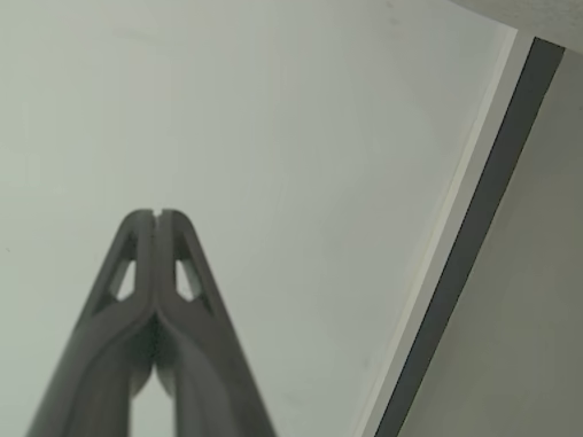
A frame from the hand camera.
How far away from the viewer does the point at (48, 289) sit, in cm?
about 66.8cm
Tell me the distance from the viewpoint to the point at (315, 293). Report lengths in cm.
about 76.6cm
From the point at (48, 289), how far is the point at (265, 143), in cm?
about 32.4cm
